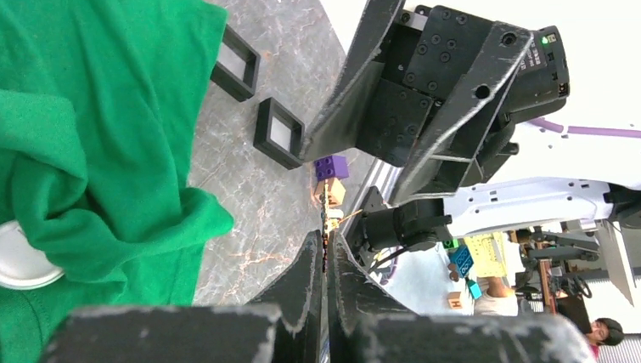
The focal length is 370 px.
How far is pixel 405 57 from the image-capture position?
238 millimetres

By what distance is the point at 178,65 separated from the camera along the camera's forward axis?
37.0 cm

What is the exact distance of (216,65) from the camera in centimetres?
39.7

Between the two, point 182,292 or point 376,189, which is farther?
point 376,189

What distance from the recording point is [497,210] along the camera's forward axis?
18.75 inches

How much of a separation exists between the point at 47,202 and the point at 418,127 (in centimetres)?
22.5

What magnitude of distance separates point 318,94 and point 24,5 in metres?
0.40

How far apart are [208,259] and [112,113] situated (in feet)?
0.50

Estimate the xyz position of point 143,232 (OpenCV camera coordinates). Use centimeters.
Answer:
(-11.6, 3.4, 24.3)

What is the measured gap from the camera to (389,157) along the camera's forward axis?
24.7 cm

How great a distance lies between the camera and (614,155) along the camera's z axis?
35.5cm

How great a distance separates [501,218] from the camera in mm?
477

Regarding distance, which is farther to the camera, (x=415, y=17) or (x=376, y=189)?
(x=376, y=189)

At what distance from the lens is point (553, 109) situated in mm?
288

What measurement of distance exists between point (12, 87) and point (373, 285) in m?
0.29

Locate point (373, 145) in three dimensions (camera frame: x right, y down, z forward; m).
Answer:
(0.036, -0.024, 0.250)

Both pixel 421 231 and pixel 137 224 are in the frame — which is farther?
pixel 421 231

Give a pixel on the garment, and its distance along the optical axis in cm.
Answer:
(11, 258), 21.1 cm
